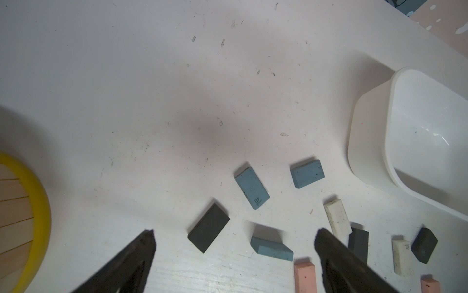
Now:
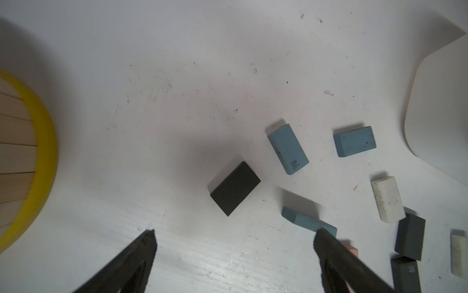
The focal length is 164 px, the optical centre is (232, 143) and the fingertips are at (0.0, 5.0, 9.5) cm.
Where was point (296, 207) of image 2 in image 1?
[262, 235]
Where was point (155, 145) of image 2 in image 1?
[138, 198]
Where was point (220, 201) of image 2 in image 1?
[196, 241]
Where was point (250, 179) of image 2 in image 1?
[221, 218]
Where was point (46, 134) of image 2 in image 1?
[40, 204]
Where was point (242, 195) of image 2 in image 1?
[215, 233]
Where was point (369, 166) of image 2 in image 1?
[321, 192]
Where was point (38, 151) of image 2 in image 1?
[34, 221]
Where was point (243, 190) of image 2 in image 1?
[215, 228]
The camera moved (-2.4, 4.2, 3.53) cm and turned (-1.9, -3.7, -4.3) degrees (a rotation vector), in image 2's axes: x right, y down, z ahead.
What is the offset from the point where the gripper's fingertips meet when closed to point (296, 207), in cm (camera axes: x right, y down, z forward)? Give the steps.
Match in image 1: (262, 235)
Lens distortion: small
Corrected for the turn = (262, 235) rotated by (1.9, 3.7, 4.3) degrees = (266, 231)
Parallax in x = 266 − 296 = -30 px
Pixels from centre = 266 − 232 = 34 px
Depth = (focal length × move right − pixels from centre × move ahead) ÷ parallax = (164 × (-2.4) − 34 × 3.53) ÷ (-30) = (-393.6 − 120.02) ÷ (-30) = -513.62 ÷ (-30) = 17.1 cm
Right of the camera ≈ 6.7 cm
Down from the camera ≈ 6.2 cm
From the fingertips = (right, down, depth) − fingertips = (6.7, 6.2, 17.1) − (0.0, 5.0, 9.5) = (6.7, 1.2, 7.6) cm
Between the fingers? no
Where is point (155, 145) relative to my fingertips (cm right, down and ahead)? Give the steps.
Match in image 1: (138, 198)
Lens distortion: small, but non-square pixels can throw off triangulation
Depth ≈ 15.4 cm
Right of the camera = (x − centre x) × depth ÷ focal length = (155 − 232) × 15.4 ÷ 164 = -7.2 cm
Down from the camera = (y − centre y) × depth ÷ focal length = (145 − 143) × 15.4 ÷ 164 = 0.2 cm
From the fingertips = (right, down, depth) − fingertips = (-7.2, 0.2, 15.4) − (0.0, 5.0, 9.5) = (-7.2, -4.8, 5.9) cm
Between the fingers? no
